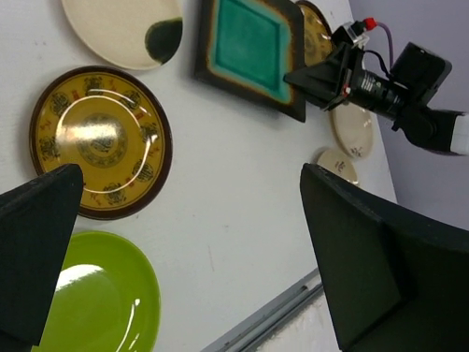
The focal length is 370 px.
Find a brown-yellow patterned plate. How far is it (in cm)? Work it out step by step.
Position in the image: (99, 120)
Opposite edges: (49, 87), (157, 193)
Span in pixels = sqrt((157 - 49)**2 + (193 - 87)**2) = 151 px
Actual span ~ 14.7 cm
Depth = focal length * actual span / span in pixels = 370 * 14.7 / 151 = 36.0 cm
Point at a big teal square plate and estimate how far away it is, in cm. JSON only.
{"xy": [250, 45], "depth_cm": 53.6}
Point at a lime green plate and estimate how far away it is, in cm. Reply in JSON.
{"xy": [105, 309], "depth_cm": 32.9}
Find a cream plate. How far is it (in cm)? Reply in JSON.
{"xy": [121, 7], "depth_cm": 40.2}
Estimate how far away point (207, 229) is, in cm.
43.2
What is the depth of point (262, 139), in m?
0.53
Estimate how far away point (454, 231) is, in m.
0.08
